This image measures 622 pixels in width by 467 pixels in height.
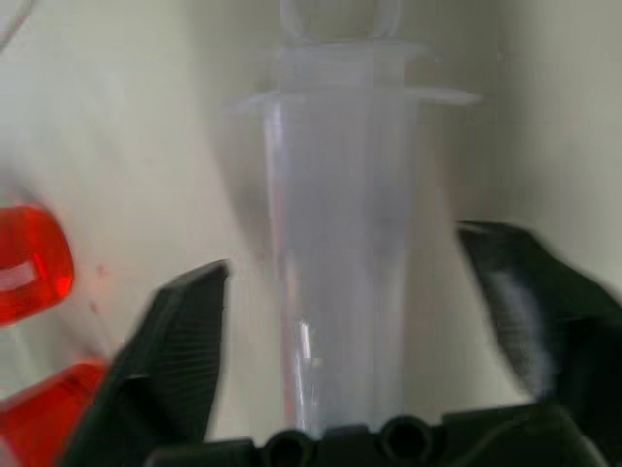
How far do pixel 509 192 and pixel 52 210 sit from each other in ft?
0.692

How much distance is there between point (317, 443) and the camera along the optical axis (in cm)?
6.1

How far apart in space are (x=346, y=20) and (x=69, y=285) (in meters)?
0.195

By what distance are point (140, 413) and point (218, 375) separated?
0.026 meters

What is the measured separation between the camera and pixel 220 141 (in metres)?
0.132

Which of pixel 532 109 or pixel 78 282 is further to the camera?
pixel 78 282

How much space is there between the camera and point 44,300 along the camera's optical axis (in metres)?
0.202

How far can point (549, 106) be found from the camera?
8.7cm

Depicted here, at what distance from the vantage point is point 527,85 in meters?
0.088

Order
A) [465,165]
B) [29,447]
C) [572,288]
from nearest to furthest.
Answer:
[572,288] → [465,165] → [29,447]

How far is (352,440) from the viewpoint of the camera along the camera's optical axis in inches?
2.34

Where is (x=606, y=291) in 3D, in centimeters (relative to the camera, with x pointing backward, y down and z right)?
(-6.7, 1.0, 5.3)

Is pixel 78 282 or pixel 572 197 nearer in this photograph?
pixel 572 197

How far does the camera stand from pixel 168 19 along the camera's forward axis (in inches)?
5.17

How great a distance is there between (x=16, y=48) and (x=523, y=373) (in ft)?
0.782

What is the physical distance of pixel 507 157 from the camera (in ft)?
0.304

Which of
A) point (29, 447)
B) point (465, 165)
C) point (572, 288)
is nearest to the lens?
point (572, 288)

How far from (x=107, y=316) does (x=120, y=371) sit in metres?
0.153

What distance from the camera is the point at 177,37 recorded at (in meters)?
0.131

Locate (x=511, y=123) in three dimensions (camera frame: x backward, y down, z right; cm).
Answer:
(-9.1, -2.6, 4.9)

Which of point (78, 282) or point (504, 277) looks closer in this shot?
point (504, 277)

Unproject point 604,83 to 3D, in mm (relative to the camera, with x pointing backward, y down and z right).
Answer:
(-83, -33, 65)

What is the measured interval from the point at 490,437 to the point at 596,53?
83 millimetres
